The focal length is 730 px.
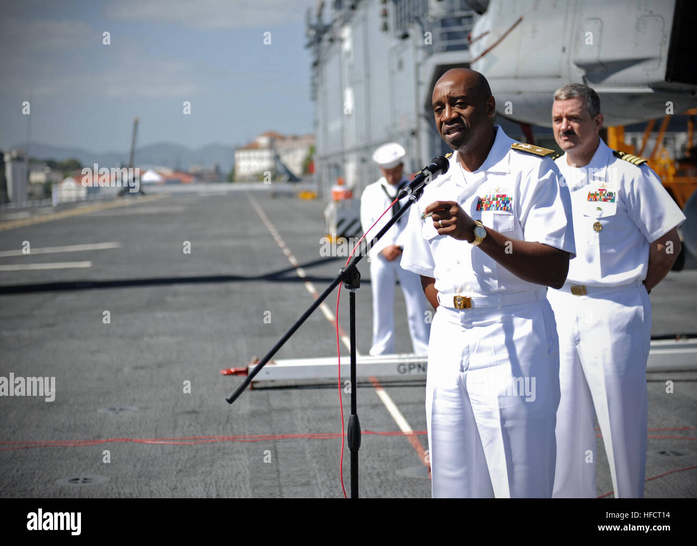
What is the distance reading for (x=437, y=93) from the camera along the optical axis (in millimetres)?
2684

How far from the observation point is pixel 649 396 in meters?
6.73

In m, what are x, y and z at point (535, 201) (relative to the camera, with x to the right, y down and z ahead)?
(0.70, -0.26, 2.71)

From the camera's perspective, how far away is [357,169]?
4812cm

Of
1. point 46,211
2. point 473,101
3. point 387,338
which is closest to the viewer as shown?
point 473,101

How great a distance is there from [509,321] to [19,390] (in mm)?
6244

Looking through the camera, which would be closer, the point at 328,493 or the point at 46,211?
the point at 328,493

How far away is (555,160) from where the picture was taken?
405 centimetres

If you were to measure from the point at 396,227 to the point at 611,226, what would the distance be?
11.4 feet

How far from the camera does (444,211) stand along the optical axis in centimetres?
244

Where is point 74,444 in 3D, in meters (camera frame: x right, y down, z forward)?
(-2.16, 1.35, 5.73)

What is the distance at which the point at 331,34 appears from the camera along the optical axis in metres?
58.6

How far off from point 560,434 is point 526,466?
0.98 meters

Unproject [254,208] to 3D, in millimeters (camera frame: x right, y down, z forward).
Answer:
(-6779, -4681, 52688)

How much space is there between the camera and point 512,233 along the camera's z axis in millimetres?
2766

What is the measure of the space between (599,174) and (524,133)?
3.46 metres

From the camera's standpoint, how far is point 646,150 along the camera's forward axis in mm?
21594

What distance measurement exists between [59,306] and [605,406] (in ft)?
36.2

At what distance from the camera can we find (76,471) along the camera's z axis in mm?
5102

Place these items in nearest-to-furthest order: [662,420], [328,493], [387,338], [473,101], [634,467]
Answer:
[473,101] → [634,467] → [328,493] → [662,420] → [387,338]

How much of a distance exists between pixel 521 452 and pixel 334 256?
56.8ft

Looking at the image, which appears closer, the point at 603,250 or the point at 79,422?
the point at 603,250

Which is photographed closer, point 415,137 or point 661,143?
point 661,143
